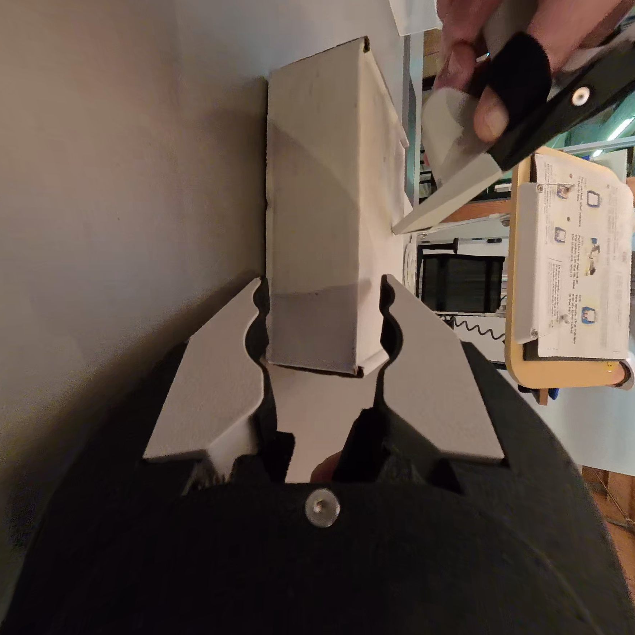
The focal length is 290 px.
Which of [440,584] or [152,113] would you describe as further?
[152,113]

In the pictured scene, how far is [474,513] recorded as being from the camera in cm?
5.0

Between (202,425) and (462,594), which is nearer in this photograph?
(462,594)

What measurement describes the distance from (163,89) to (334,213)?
0.248ft

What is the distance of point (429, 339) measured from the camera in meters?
0.092

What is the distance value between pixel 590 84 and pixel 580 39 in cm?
2.3

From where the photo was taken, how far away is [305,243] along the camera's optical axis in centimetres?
13.6

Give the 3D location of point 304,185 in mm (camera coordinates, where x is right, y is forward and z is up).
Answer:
(-6, 134, 63)

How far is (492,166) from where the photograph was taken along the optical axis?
0.467 ft

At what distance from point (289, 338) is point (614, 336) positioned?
56.8cm

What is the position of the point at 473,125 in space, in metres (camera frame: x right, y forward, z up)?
(0.083, 0.147, 0.102)

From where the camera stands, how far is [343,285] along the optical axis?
5.11 inches

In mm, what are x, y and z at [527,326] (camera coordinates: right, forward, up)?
(275, 372, -10)

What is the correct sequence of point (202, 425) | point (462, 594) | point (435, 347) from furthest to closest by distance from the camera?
point (435, 347) → point (202, 425) → point (462, 594)

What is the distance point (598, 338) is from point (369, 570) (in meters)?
0.573

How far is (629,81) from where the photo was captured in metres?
0.113

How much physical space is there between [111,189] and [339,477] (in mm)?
116

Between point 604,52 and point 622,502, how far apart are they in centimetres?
689.3

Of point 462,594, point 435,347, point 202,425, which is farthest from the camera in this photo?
point 435,347

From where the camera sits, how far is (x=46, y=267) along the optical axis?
77mm

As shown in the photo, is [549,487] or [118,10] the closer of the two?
[549,487]

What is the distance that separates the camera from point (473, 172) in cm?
14.7

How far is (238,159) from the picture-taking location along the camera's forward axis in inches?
5.29
